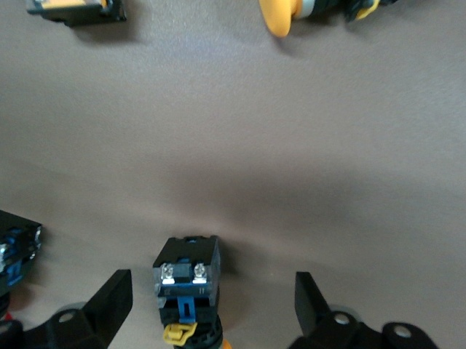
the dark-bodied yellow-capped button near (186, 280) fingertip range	2.8 cm
